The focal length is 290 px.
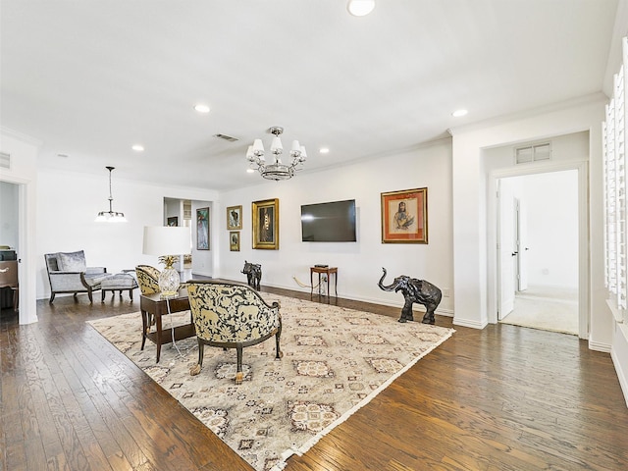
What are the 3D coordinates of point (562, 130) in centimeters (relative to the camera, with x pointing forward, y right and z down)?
(334, 282, -120)

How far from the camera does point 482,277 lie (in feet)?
13.3

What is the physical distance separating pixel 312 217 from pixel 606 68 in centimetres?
473

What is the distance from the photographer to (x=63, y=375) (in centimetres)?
271

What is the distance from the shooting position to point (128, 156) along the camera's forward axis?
5.17m

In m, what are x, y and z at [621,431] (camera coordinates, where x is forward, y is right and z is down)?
(1.88, 1.96, 1.25)

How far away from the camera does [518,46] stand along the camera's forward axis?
2311mm

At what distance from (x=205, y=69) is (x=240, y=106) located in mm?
743

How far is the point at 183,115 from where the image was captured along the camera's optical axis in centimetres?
348

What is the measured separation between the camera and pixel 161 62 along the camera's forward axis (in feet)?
7.97

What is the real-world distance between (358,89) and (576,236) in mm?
6712

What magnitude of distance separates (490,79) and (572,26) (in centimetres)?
74

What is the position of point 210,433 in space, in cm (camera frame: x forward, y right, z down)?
(189, -67, 127)

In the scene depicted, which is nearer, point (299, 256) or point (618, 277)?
point (618, 277)

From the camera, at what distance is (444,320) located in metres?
4.39

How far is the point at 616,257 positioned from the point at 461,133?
2438 mm

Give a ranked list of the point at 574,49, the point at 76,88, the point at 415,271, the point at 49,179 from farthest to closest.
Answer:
1. the point at 49,179
2. the point at 415,271
3. the point at 76,88
4. the point at 574,49

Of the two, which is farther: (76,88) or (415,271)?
(415,271)

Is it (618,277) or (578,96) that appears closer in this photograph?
(618,277)

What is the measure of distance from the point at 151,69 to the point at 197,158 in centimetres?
293

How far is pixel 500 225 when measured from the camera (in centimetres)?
432

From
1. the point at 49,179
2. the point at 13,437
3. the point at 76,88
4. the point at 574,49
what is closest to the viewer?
the point at 13,437

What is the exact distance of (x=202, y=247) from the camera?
31.4ft
